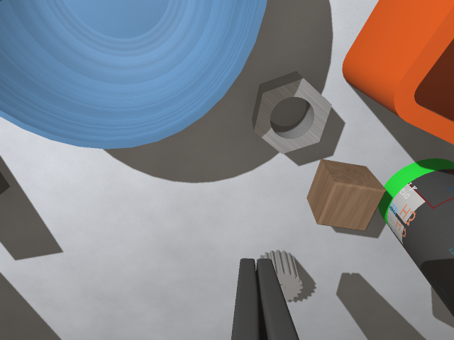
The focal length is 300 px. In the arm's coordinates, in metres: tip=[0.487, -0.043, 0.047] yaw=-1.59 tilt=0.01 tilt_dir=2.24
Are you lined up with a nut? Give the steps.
Nut: pixel (299, 129)
Where the gripper would land: (243, 159)
Gap right in the image ≈ 0.031 m
Gap up in the image ≈ 0.027 m
Image right, in the arm's axes = (cos(yaw), sin(yaw)) = (cos(-1.59), sin(-1.59)) = (-0.019, -1.000)
Image up, in the arm's axes = (-sin(yaw), cos(yaw)) = (1.000, -0.019)
Move = gap right * image right + gap up * image up = 0.031 * (-0.019, -1.000) + 0.027 * (1.000, -0.019) = (0.026, -0.032) m
Goal = tip + move = (0.487, -0.043) + (0.026, -0.032) = (0.513, -0.075) m
Length of the move = sqrt(0.026^2 + (-0.032)^2) = 0.041 m
Lined up (within 0.02 m)? 0.041 >= 0.02, so no
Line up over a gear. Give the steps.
Gear: pixel (286, 273)
Where the gripper would land: (243, 159)
Gap right in the image ≈ 0.035 m
Gap up in the image ≈ -0.082 m
Image right, in the arm's axes = (cos(yaw), sin(yaw)) = (cos(-1.59), sin(-1.59)) = (-0.019, -1.000)
Image up, in the arm's axes = (-sin(yaw), cos(yaw)) = (1.000, -0.019)
Move = gap right * image right + gap up * image up = 0.035 * (-0.019, -1.000) + (-0.082) * (1.000, -0.019) = (-0.083, -0.033) m
Goal = tip + move = (0.487, -0.043) + (-0.083, -0.033) = (0.404, -0.076) m
Length of the move = sqrt((-0.083)^2 + (-0.033)^2) = 0.089 m
Lined up to begin with (within 0.02 m)? 0.089 >= 0.02, so no
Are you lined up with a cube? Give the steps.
Cube: pixel (344, 195)
Where the gripper would land: (243, 159)
Gap right in the image ≈ 0.059 m
Gap up in the image ≈ -0.006 m
Image right, in the arm's axes = (cos(yaw), sin(yaw)) = (cos(-1.59), sin(-1.59)) = (-0.019, -1.000)
Image up, in the arm's axes = (-sin(yaw), cos(yaw)) = (1.000, -0.019)
Move = gap right * image right + gap up * image up = 0.059 * (-0.019, -1.000) + (-0.006) * (1.000, -0.019) = (-0.007, -0.059) m
Goal = tip + move = (0.487, -0.043) + (-0.007, -0.059) = (0.480, -0.102) m
Length of the move = sqrt((-0.007)^2 + (-0.059)^2) = 0.059 m
Lined up (within 0.02 m)? 0.059 >= 0.02, so no
